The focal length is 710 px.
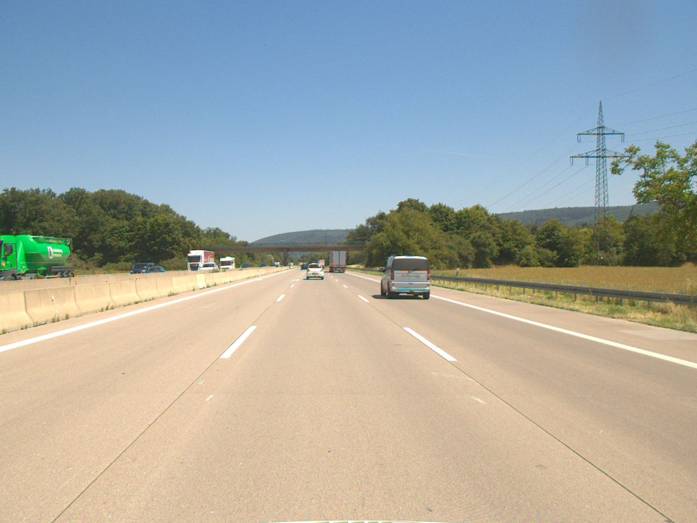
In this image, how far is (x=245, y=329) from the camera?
16555mm

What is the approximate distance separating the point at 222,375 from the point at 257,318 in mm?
10025

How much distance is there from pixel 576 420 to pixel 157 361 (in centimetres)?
658

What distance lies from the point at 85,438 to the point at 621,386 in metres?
6.52

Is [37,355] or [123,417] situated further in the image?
[37,355]

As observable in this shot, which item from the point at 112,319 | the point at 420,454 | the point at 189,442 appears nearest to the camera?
the point at 420,454

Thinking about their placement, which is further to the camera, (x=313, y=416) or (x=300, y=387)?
(x=300, y=387)

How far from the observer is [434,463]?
555 cm

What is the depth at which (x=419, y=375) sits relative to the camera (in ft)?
33.1

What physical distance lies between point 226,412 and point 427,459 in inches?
99.1

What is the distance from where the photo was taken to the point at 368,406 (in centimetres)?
774

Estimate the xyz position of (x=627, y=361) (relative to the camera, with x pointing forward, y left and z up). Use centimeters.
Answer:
(1167, -453, -156)

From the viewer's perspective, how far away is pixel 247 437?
626 centimetres

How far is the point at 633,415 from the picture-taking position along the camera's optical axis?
24.5 feet

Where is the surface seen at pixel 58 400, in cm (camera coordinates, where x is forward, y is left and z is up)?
(784, 324, -147)

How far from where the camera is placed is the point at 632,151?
33704 mm

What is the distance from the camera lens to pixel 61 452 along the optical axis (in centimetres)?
569

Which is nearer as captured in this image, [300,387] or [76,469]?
[76,469]

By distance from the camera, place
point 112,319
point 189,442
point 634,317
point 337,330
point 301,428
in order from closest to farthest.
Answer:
1. point 189,442
2. point 301,428
3. point 337,330
4. point 112,319
5. point 634,317

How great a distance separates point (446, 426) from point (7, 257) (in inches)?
1783

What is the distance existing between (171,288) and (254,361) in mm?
23251

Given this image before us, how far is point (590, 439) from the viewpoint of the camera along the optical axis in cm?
639

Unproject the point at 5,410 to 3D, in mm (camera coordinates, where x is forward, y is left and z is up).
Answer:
(7273, 3552, -1469)
